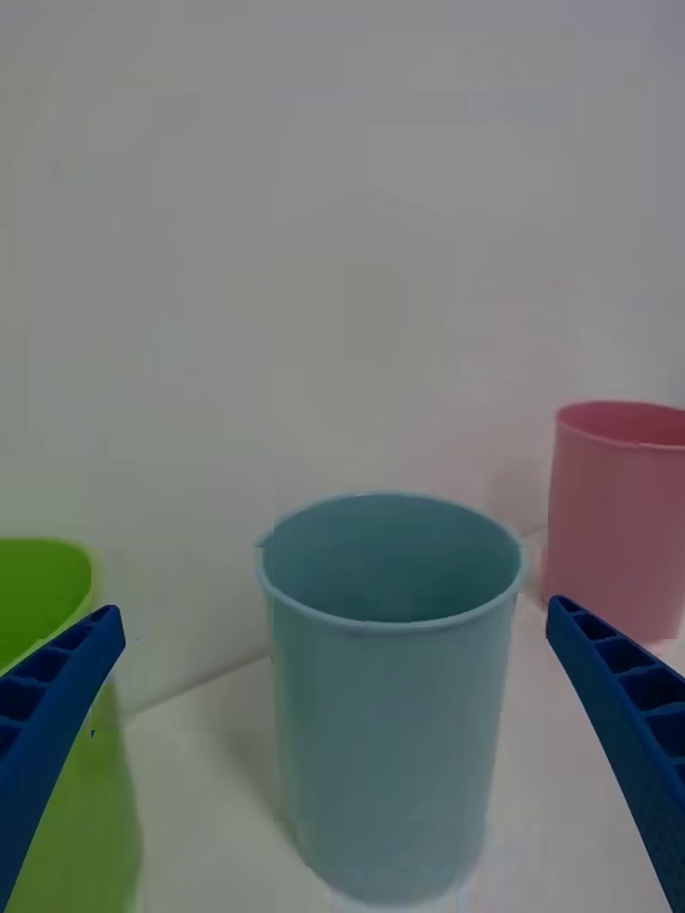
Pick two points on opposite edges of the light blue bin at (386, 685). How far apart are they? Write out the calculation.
Actual size ≈ 13.7 cm
Edge pixels: (276, 712), (503, 688)
Size in pixels = sqrt((503 - 276)^2 + (712 - 688)^2) = 228 px
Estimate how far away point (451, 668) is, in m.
0.29
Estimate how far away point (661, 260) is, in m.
0.78
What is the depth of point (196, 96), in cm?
40.8
